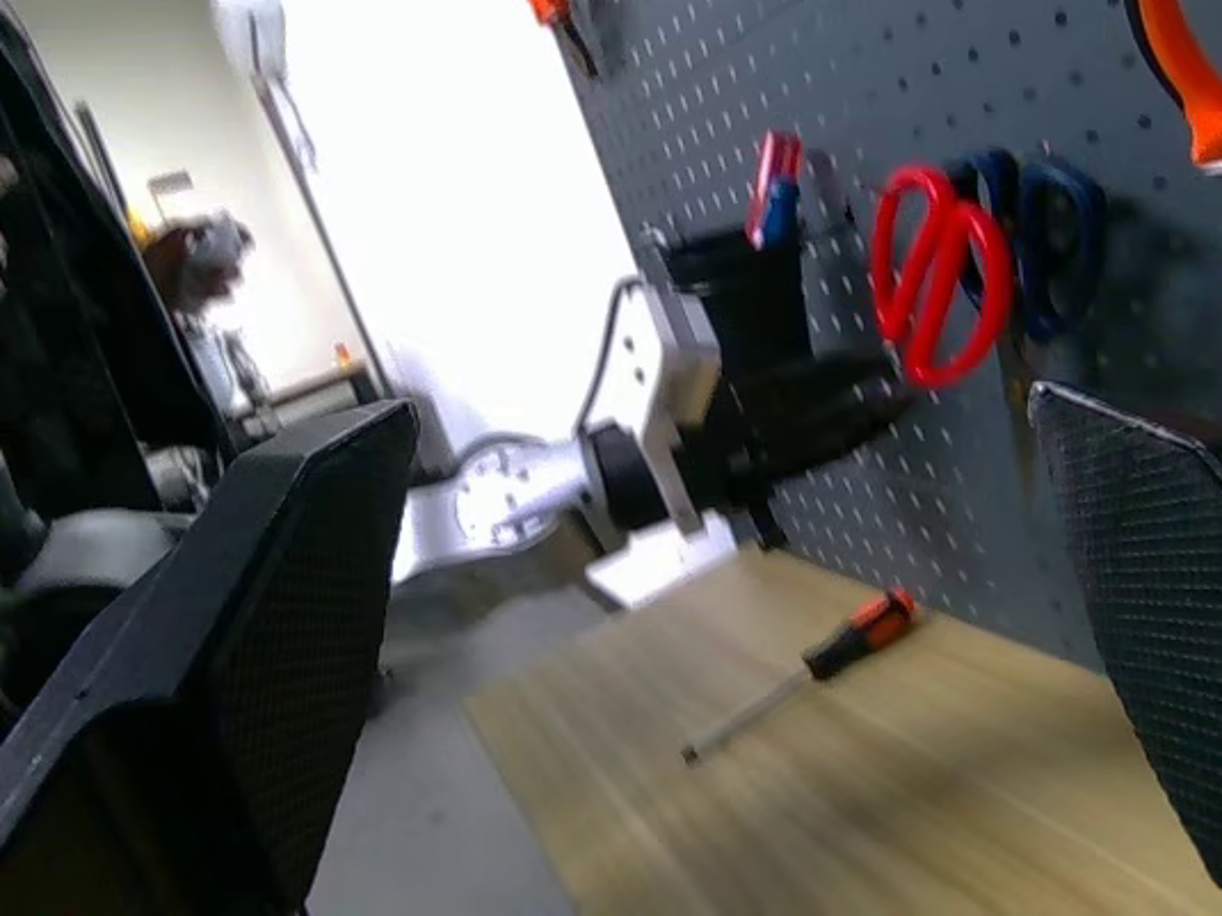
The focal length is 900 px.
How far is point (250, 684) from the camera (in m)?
0.063
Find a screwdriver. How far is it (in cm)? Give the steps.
Location: (889, 617)
Edge pixels: (684, 760), (913, 600)
Apparent size = √((913 − 684)² + (760 − 600)²) = 279 px
Actual size ≈ 17.9 cm
Depth = focal length × actual size / apparent size = 900 × 17.9 / 279 = 57.7 cm
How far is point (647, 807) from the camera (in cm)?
52.2
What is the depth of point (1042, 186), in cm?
36.1
